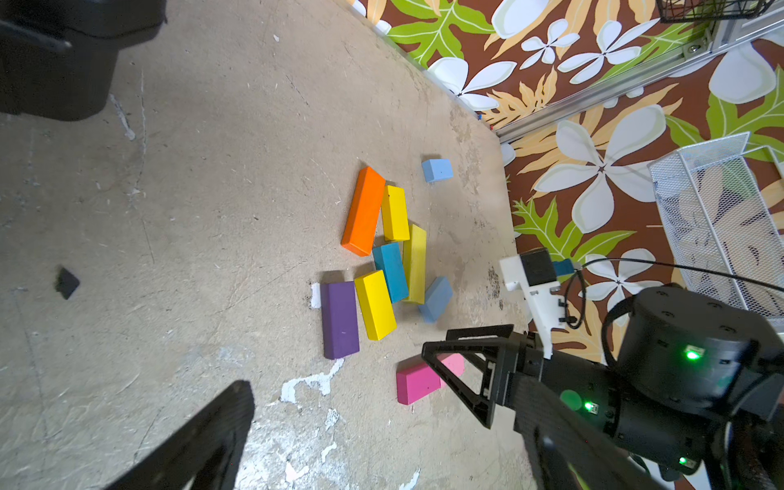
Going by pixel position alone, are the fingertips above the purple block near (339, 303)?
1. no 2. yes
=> 1. no
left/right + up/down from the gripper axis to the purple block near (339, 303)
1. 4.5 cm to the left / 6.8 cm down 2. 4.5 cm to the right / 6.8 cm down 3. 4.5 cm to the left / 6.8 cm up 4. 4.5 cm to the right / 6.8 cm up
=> 1. 4.5 cm to the left / 6.8 cm down
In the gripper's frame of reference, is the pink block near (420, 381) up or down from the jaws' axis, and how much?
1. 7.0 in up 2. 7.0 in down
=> 2. 7.0 in down
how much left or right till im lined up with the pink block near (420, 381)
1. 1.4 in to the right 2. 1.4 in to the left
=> 1. 1.4 in to the right
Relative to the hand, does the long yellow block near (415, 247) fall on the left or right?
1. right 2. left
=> 1. right
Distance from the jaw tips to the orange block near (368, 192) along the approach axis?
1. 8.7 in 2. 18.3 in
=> 1. 8.7 in
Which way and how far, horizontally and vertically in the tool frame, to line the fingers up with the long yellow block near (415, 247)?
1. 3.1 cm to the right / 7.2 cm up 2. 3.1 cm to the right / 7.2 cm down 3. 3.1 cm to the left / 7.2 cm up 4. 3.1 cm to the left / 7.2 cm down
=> 2. 3.1 cm to the right / 7.2 cm down
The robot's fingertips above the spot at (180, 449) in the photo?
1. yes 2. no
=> 1. yes
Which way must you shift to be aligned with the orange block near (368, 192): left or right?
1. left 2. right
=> 1. left
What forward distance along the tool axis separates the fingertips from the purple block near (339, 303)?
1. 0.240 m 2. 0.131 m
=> 2. 0.131 m
